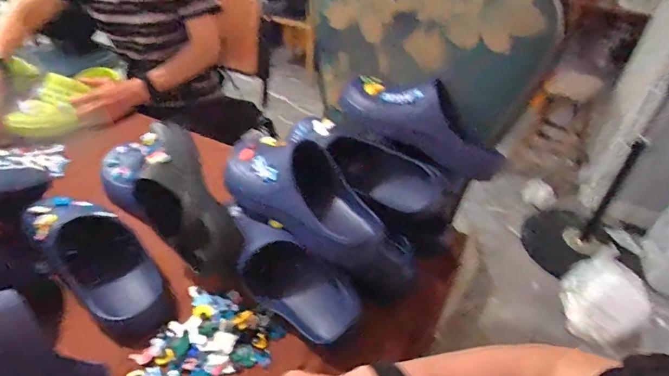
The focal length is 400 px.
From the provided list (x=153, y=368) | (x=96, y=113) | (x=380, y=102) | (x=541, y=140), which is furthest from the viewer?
(x=541, y=140)

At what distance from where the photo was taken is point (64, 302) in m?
0.56

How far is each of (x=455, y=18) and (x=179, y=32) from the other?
74.5 centimetres

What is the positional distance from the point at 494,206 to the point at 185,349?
1.48 metres

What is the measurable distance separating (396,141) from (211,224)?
304mm

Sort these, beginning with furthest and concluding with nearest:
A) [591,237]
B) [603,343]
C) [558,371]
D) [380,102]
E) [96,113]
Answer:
[591,237] → [603,343] → [96,113] → [380,102] → [558,371]

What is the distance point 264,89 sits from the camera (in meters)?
1.44

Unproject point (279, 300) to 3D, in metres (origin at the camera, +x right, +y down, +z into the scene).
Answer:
(-0.075, 0.154, 0.548)

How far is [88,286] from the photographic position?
0.54 metres

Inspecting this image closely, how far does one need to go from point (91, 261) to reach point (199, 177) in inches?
7.20

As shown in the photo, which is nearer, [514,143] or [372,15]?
[372,15]

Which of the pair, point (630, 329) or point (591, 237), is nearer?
point (630, 329)

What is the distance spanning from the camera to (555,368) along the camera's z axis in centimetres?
37.5

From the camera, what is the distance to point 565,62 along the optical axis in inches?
51.46

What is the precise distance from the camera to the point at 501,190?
65.44 inches

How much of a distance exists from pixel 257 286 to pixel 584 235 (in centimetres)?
131.6

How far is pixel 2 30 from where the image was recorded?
0.91 meters

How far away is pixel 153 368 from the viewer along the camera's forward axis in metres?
0.50

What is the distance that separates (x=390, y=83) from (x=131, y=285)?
0.54m

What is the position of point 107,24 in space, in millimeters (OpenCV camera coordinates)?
(-598, -430, 1060)

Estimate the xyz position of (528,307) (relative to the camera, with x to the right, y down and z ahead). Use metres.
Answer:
(0.661, 0.407, 1.370)

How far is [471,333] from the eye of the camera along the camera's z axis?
4.175 feet

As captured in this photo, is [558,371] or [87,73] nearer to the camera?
[558,371]
